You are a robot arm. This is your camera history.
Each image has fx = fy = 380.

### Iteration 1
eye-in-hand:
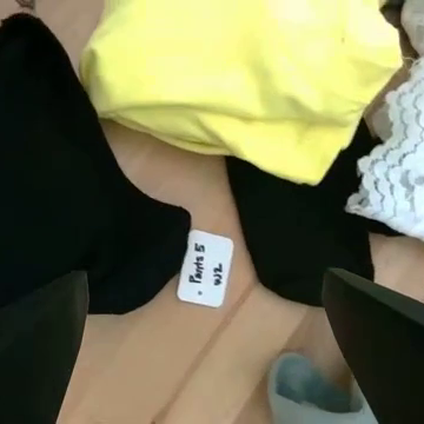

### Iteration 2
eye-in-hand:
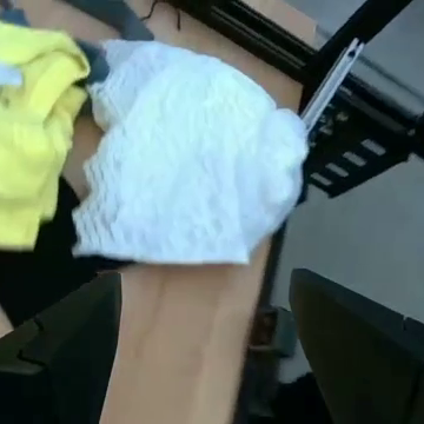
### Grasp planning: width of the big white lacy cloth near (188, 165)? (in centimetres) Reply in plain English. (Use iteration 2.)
Close to 23.6 cm.

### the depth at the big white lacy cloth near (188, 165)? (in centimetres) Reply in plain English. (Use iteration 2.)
Around 39.8 cm.

